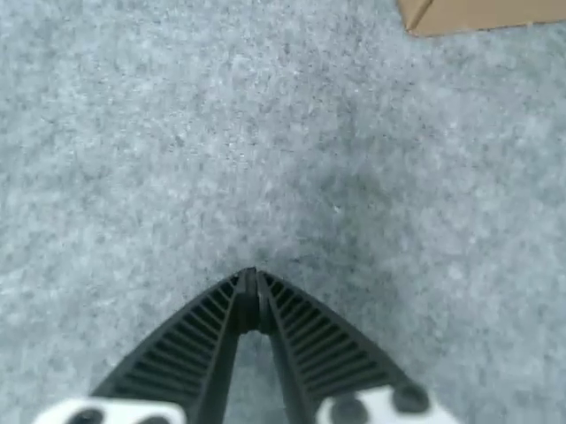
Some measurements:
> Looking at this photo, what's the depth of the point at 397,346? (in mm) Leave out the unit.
153
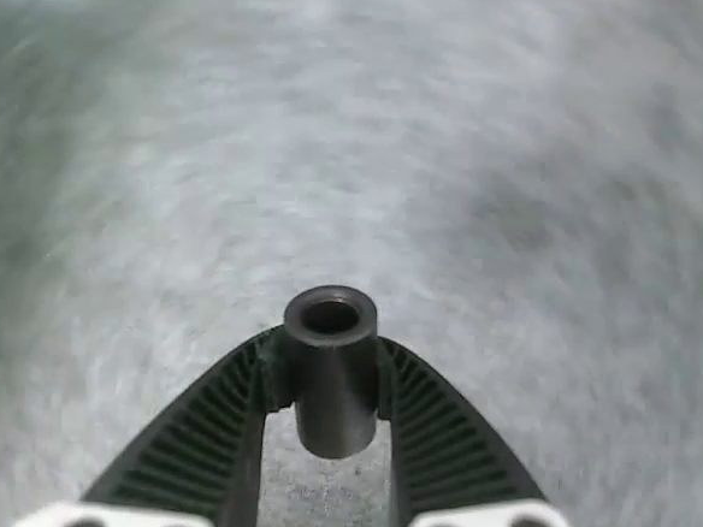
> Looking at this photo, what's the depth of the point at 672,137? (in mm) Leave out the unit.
199
